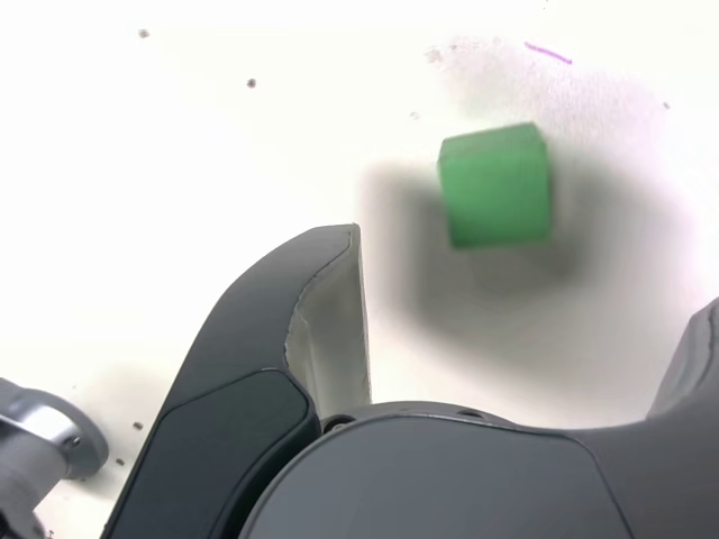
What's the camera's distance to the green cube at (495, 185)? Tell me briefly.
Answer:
16.9 cm, roughly.
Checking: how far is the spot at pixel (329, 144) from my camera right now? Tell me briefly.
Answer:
Estimated at 21.6 cm.
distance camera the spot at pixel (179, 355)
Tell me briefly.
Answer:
Roughly 31.7 cm.
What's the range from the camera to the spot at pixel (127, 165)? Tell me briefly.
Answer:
24.8 cm, roughly.
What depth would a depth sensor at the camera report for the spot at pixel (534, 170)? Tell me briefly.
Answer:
It's roughly 16.4 cm from the lens.
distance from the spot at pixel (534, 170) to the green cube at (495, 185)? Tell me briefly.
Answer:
Best guess: 1.5 cm.
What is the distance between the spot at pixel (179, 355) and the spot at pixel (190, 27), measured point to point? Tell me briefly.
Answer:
Close to 21.5 cm.
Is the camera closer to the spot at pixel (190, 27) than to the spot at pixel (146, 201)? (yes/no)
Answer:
Yes
